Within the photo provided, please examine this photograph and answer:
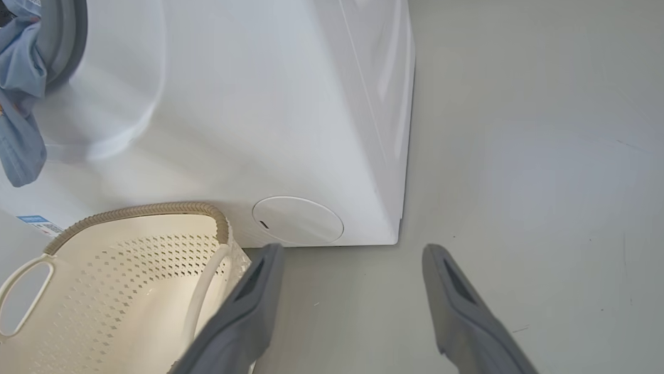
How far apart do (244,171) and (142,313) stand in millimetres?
335

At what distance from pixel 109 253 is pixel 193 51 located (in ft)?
1.249

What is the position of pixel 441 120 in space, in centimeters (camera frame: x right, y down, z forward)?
(16.9, -10.2, 53.1)

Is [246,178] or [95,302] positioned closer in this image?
[246,178]

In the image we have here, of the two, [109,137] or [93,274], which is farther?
[93,274]

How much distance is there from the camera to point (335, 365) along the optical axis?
365 millimetres

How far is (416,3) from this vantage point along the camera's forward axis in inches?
30.53

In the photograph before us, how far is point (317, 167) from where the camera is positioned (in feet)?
1.028

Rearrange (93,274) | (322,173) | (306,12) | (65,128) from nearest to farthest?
(306,12), (322,173), (65,128), (93,274)

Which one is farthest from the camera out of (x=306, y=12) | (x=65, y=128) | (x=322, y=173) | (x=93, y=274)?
(x=93, y=274)

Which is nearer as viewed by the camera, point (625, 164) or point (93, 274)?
point (625, 164)

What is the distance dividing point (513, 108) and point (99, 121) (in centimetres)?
51.6

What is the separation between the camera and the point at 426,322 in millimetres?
361

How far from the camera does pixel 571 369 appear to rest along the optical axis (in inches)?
11.45

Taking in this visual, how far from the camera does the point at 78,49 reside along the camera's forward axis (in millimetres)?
277

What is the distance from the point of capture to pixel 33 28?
11.18 inches

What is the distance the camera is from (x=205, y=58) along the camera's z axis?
0.240 m

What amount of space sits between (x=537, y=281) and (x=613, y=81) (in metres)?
0.324

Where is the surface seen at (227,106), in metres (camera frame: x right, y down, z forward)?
(-0.081, -0.062, 0.272)

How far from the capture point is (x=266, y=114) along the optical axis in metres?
0.271

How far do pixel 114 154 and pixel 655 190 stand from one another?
0.573 m

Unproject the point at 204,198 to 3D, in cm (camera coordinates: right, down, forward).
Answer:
(-14.2, 1.3, 39.1)

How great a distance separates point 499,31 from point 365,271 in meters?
0.499
